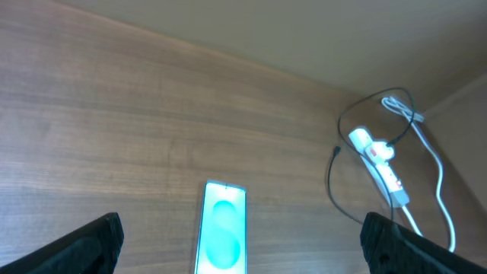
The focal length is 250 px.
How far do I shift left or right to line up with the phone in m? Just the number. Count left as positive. +0.030
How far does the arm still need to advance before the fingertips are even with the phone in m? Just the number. 0.173
